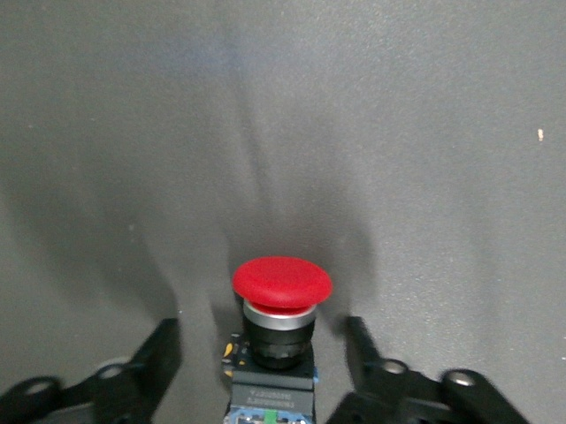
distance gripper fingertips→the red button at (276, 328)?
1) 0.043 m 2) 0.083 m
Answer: 1) 0.043 m
